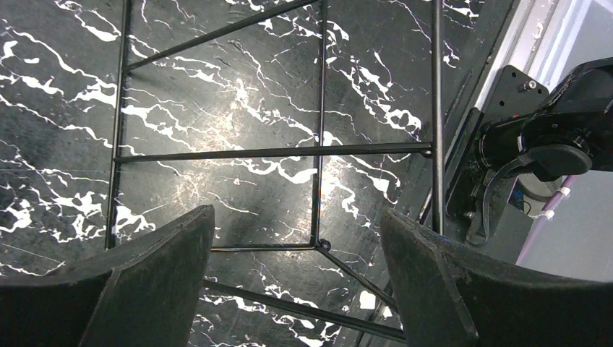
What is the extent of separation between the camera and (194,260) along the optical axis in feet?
0.398

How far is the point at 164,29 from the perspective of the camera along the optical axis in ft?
0.996

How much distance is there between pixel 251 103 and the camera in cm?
31.7

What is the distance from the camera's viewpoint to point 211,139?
1.008ft

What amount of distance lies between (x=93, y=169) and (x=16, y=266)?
10.4cm

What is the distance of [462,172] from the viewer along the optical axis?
0.353 metres

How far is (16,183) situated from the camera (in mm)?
273

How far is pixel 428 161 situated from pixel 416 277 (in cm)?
27.5

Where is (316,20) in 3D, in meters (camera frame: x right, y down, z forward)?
(0.017, -0.167, 0.334)

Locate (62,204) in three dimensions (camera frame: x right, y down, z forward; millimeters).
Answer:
(-216, 25, 279)

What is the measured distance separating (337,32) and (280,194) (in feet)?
0.608

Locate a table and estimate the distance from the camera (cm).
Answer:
[216,94], 31.0 cm

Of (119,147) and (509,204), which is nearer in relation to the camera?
(119,147)

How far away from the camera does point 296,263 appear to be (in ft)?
1.043

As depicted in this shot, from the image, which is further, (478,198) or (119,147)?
(478,198)

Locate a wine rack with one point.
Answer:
[319,152]

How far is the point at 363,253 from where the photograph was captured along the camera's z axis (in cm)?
33.2

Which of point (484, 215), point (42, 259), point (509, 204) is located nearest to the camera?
point (42, 259)

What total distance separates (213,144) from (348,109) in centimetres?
14.5
